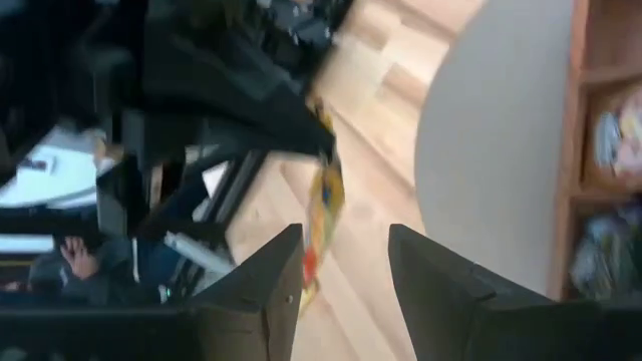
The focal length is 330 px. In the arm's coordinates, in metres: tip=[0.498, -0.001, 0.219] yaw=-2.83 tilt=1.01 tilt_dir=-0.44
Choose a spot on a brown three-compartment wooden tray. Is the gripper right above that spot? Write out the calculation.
Brown three-compartment wooden tray: pixel (605, 69)
Where the gripper would land: (548, 254)
Gap right in the image: about 0.058 m
Gap up in the image: about 0.121 m
Image right, in the arm's axes = (cos(yaw), sin(yaw)) = (cos(-2.83), sin(-2.83)) = (-0.952, -0.307)
Image up, in the arm's axes = (-sin(yaw), cos(yaw)) = (0.307, -0.952)
Move = gap right * image right + gap up * image up = 0.058 * (-0.952, -0.307) + 0.121 * (0.307, -0.952) = (-0.018, -0.133) m
New position = tip + move = (0.498, -0.001) + (-0.018, -0.133) = (0.480, -0.134) m
Distance to move = sqrt((-0.018)^2 + (-0.133)^2) = 0.134 m
Lined up (within 0.02 m)? 0.134 >= 0.02, so no
